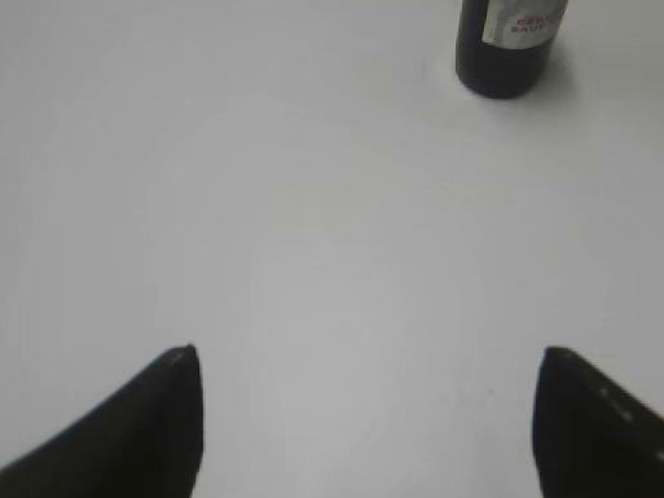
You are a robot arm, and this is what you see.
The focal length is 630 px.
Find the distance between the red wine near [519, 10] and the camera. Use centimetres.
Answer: About 33.8 cm.
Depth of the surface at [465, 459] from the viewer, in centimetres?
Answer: It's roughly 32.2 cm from the lens.
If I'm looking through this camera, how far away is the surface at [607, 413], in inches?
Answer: It's about 3.6 in away.
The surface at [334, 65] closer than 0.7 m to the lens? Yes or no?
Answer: Yes.
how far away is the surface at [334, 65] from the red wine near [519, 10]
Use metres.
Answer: Approximately 0.151 m.
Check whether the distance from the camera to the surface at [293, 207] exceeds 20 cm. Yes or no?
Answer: Yes.
